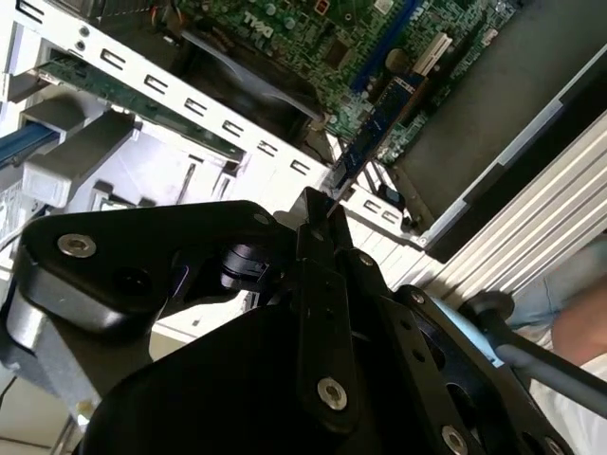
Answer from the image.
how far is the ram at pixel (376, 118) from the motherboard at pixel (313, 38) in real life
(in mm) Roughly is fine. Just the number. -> 216
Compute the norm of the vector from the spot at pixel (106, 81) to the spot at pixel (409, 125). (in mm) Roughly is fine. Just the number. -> 272
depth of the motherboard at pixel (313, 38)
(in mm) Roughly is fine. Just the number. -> 322
